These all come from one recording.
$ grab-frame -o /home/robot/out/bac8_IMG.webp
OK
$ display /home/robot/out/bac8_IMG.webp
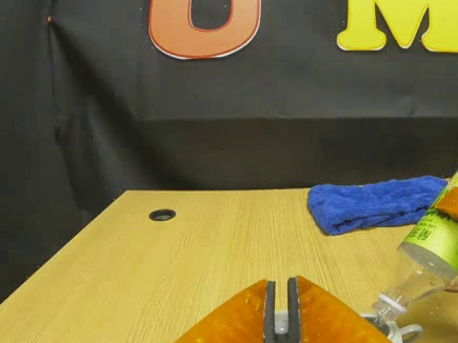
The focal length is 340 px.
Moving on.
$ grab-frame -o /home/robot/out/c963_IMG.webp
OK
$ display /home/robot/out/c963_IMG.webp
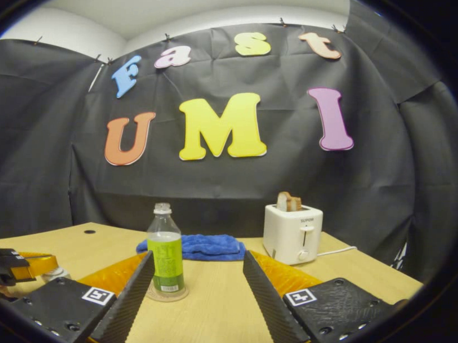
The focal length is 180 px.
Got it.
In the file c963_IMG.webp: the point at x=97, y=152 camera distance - 86 centimeters
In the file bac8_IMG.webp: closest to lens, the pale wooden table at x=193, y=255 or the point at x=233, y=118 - the pale wooden table at x=193, y=255
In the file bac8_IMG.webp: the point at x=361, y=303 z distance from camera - 34 centimeters
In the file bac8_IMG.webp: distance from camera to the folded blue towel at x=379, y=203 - 56 centimeters
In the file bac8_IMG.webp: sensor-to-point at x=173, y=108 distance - 74 centimeters
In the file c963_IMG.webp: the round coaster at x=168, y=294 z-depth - 23 centimeters
